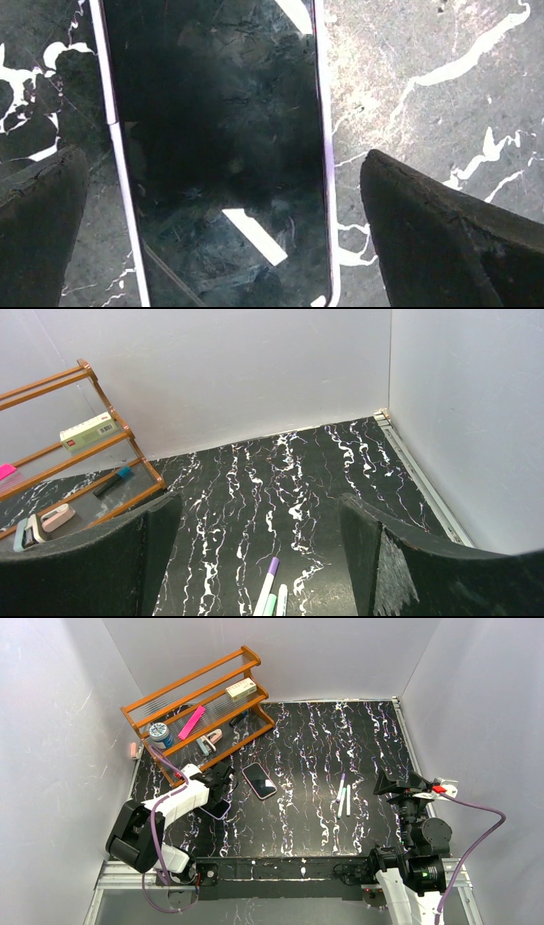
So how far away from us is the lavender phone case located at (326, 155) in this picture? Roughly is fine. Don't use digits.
Sixteen centimetres
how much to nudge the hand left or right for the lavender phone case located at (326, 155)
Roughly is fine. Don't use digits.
Four centimetres right
